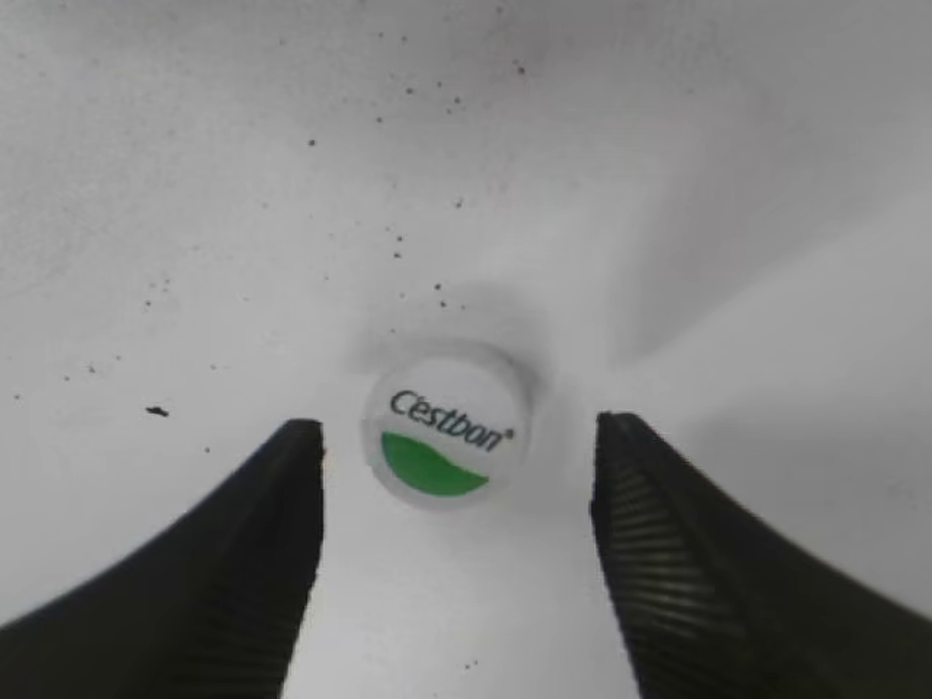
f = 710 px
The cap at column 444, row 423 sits 13 cm from the camera.
